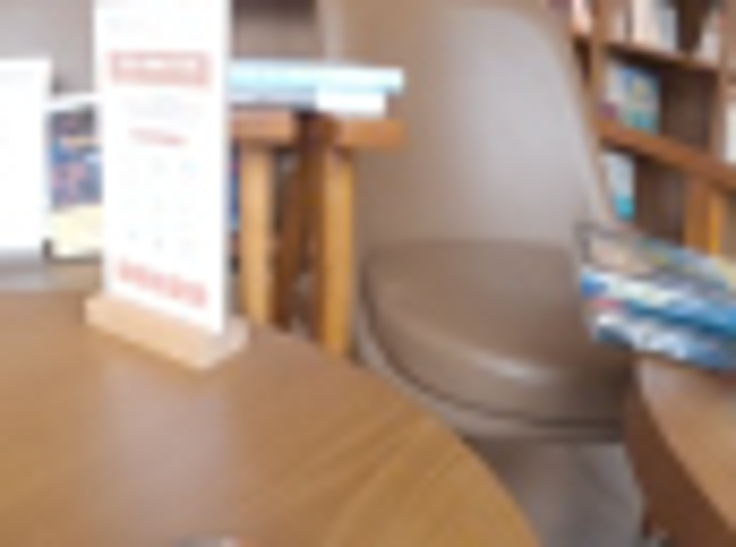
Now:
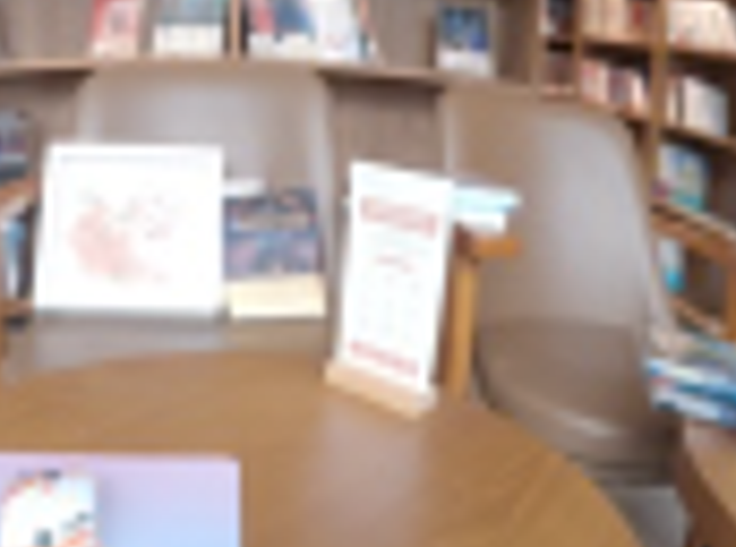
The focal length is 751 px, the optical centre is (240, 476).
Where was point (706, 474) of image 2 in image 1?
[670, 436]
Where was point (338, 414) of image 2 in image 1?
[100, 370]
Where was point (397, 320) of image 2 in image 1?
[171, 224]
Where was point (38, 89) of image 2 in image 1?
out of view
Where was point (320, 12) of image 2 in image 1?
out of view
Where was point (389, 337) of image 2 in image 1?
[163, 252]
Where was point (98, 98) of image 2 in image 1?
out of view
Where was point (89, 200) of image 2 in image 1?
out of view
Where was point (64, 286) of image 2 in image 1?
out of view
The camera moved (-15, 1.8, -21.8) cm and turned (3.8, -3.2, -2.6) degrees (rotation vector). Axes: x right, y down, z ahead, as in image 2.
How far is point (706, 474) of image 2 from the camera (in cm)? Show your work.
In image 1: (670, 436)
Lens distortion: too large to triangulate
Estimated depth: about 59.8 cm
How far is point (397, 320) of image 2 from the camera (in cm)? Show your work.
In image 1: (171, 224)
Lens distortion: too large to triangulate
Estimated depth: about 65.1 cm
